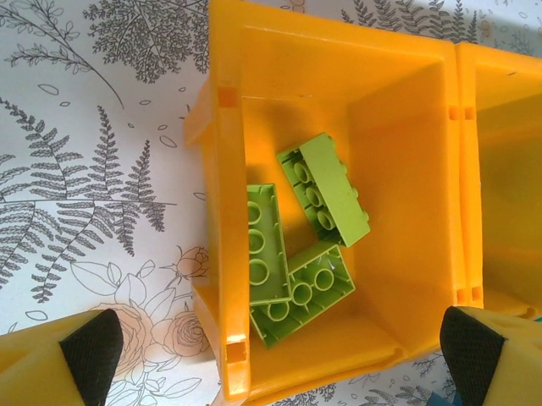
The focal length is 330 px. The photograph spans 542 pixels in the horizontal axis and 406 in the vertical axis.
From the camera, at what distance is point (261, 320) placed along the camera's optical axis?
0.597ft

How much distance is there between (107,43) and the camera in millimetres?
170

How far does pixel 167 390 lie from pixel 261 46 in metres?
0.182

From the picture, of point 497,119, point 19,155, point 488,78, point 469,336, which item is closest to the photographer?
point 469,336

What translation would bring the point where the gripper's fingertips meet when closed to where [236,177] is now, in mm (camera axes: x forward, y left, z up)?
(23, 15, 44)

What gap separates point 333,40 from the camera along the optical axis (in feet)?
0.433

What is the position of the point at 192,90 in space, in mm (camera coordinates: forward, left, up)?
(186, 46, 64)

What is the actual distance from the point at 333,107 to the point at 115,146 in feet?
0.442

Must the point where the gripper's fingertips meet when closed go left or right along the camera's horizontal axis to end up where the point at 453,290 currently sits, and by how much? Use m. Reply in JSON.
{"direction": "right", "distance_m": 0.085}

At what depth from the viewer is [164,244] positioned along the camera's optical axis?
0.592 feet

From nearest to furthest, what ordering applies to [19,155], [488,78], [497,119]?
1. [19,155]
2. [488,78]
3. [497,119]

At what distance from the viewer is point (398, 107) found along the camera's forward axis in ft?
0.603

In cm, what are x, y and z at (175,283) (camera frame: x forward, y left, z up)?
(18.3, 5.4, -4.5)

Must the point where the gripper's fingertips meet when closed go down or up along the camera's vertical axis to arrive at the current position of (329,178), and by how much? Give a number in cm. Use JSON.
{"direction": "up", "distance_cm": 4.8}

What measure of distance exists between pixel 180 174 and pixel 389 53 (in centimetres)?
12.1

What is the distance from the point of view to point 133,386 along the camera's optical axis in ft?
0.571

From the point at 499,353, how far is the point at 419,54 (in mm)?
130

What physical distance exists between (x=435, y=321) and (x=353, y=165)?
0.107m

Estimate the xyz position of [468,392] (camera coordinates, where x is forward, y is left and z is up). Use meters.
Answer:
(0.082, -0.049, -0.048)

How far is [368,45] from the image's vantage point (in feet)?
0.455

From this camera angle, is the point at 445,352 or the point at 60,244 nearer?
the point at 445,352

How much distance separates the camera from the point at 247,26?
11.7cm

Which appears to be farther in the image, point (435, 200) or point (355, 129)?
point (355, 129)

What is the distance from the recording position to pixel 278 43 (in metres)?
0.131

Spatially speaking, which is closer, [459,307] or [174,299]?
[459,307]

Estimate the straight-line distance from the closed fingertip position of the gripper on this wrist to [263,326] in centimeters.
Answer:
9.5

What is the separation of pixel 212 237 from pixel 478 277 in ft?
0.464
